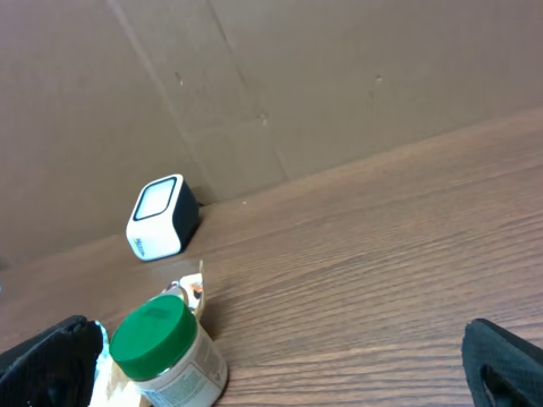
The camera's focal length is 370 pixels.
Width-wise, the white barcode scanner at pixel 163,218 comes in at 12 cm.
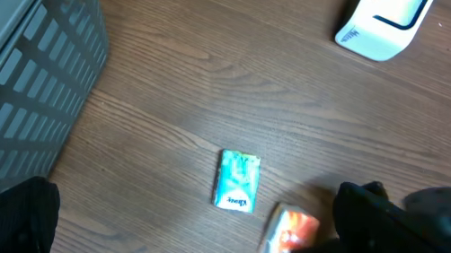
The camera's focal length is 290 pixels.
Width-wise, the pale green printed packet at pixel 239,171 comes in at 5 cm.
